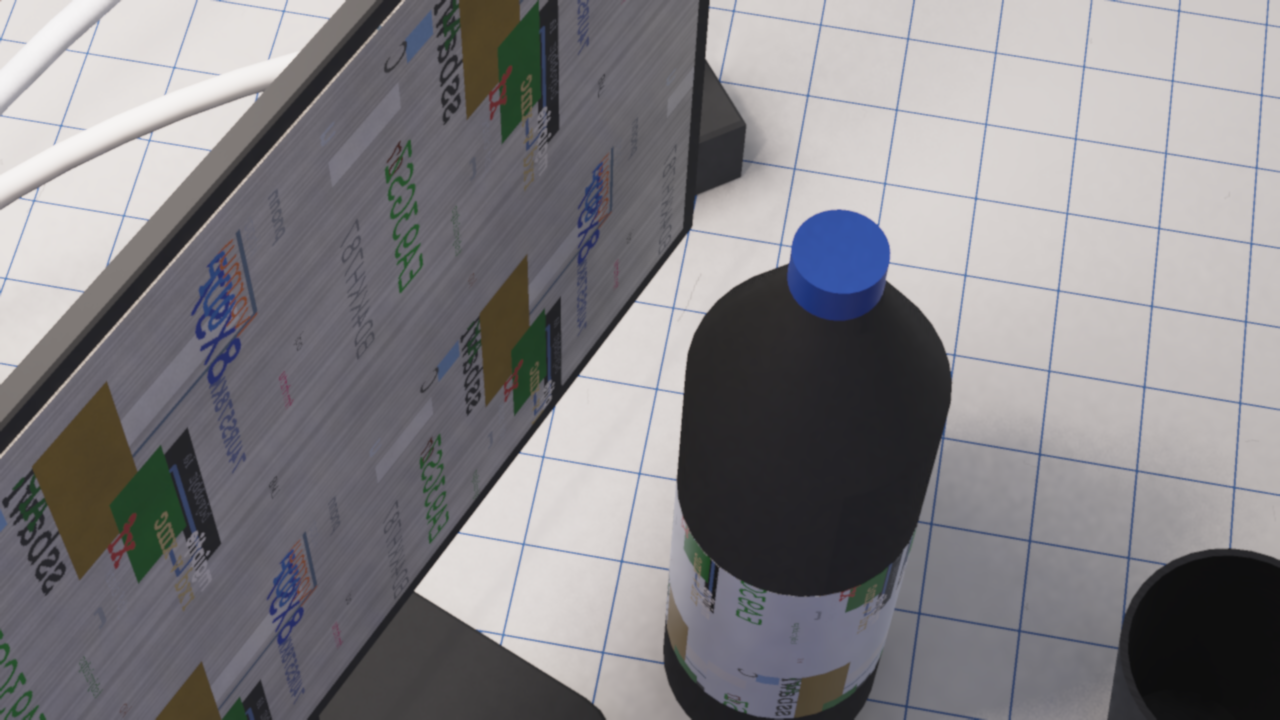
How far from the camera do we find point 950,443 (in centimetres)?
106.6

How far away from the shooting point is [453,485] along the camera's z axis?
34.98 inches

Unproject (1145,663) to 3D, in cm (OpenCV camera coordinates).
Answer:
(20.0, 12.0, 97.9)

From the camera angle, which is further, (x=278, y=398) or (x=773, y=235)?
(x=773, y=235)

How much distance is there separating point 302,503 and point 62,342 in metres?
0.193

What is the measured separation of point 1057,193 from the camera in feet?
3.710

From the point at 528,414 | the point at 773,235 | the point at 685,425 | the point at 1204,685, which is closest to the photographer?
the point at 685,425

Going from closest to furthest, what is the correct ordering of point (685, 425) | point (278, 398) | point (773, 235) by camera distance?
point (278, 398)
point (685, 425)
point (773, 235)

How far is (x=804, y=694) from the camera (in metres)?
0.940

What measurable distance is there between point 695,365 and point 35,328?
0.395m

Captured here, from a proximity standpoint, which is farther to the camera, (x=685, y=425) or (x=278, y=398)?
(x=685, y=425)

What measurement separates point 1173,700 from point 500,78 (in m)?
0.438

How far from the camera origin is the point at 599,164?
850 millimetres

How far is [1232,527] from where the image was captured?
41.31 inches

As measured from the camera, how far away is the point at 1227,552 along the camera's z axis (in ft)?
3.044

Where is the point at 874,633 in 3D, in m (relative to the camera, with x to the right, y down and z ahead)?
(0.087, 0.102, 0.922)

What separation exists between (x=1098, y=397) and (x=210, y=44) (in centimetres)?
44.1

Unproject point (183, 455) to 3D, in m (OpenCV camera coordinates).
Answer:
(-0.123, 0.026, 0.665)

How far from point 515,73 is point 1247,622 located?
1.304ft

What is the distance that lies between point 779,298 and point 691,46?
5.56 inches

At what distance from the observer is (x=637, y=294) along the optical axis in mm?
974

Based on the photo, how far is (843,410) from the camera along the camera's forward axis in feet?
2.541

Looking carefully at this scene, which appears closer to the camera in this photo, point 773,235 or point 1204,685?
point 1204,685
